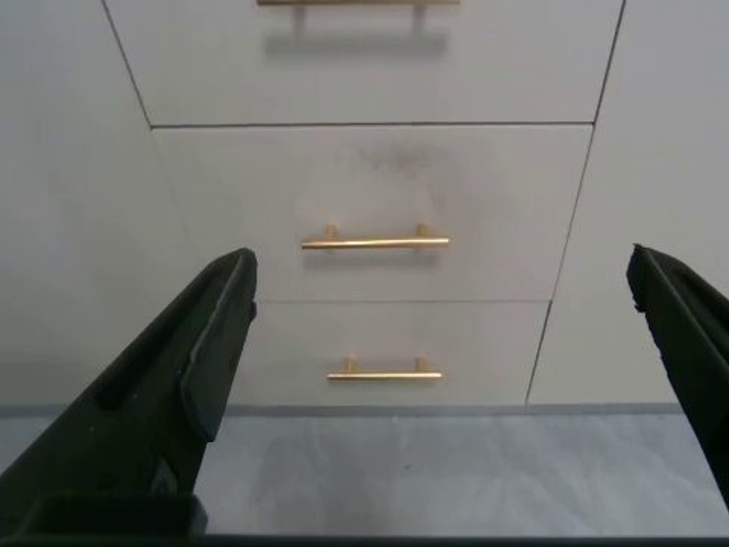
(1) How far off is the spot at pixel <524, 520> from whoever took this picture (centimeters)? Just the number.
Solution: 69.7
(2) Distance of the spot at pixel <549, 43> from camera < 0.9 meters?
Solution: Yes
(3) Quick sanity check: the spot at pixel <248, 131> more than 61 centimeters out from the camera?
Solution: No
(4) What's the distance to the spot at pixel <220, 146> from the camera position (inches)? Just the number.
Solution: 18.7
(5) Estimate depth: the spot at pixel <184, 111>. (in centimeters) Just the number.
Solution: 45.5
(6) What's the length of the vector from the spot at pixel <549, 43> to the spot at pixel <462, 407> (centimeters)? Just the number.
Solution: 59.3
